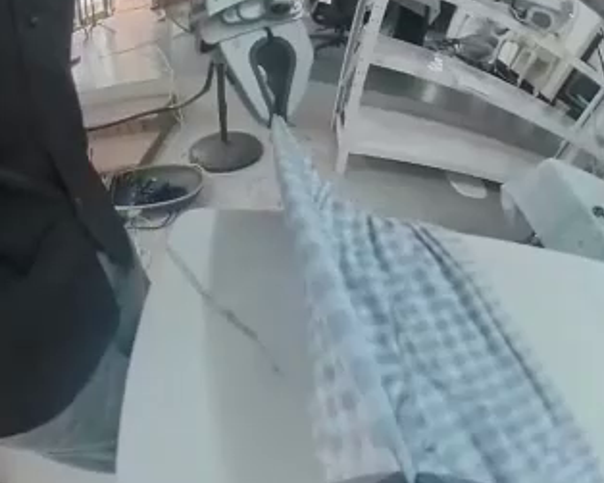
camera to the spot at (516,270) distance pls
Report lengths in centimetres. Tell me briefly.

32 cm, roughly.

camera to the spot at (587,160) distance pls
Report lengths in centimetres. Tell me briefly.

Depth: 183 cm.

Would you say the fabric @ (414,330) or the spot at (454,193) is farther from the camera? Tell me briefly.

That's the spot at (454,193).

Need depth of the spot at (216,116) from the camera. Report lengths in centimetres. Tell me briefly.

Depth: 213 cm.

